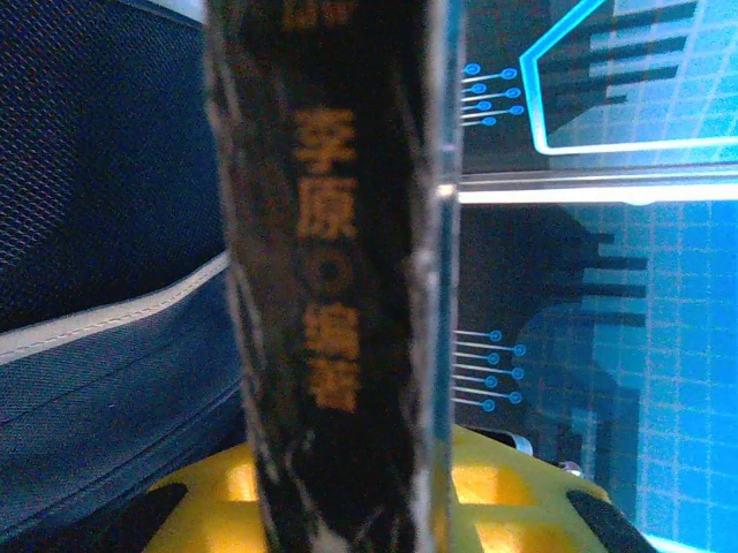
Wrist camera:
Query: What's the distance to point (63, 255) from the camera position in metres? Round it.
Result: 0.14 m
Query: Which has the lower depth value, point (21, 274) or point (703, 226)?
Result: point (21, 274)
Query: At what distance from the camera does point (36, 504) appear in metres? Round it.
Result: 0.14 m
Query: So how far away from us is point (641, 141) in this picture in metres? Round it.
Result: 0.61 m
